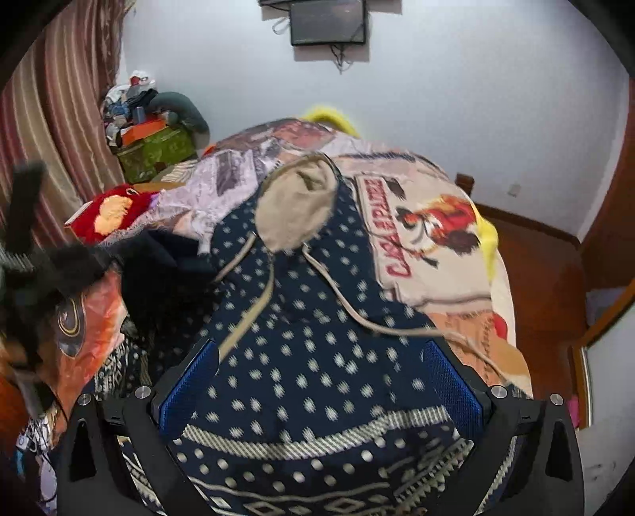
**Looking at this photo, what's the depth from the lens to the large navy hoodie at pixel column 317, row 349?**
~246 millimeters

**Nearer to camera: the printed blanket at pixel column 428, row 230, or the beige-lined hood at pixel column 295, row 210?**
the beige-lined hood

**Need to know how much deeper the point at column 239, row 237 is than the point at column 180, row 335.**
~77 millimeters

